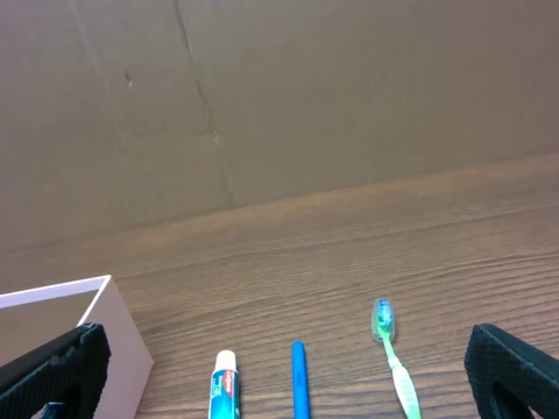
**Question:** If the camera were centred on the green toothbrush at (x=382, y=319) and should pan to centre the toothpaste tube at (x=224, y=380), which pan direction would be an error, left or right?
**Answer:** Right.

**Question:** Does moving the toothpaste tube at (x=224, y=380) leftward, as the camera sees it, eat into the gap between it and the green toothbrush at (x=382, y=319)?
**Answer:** No.

